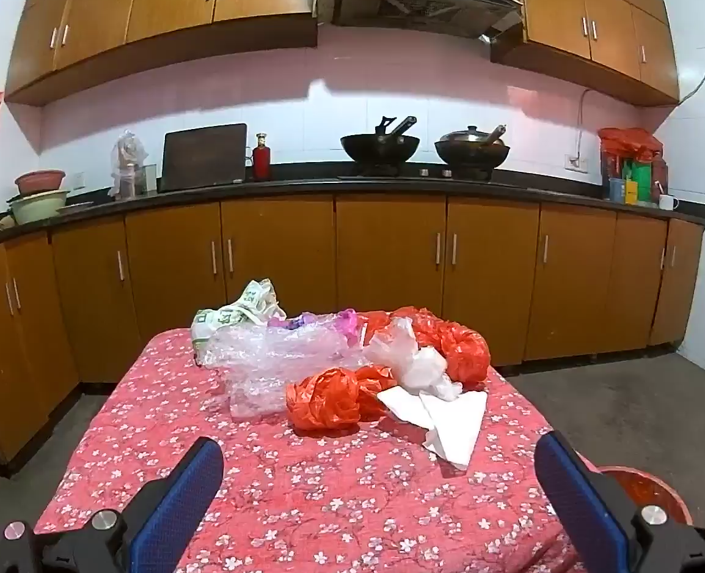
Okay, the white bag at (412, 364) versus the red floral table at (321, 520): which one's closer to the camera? The red floral table
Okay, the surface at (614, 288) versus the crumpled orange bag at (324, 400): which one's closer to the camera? The crumpled orange bag at (324, 400)
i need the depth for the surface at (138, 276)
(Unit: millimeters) 1196mm
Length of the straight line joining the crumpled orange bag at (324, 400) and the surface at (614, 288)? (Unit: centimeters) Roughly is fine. 156cm
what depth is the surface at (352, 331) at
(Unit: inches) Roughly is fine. 18in
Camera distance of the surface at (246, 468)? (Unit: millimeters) 312mm
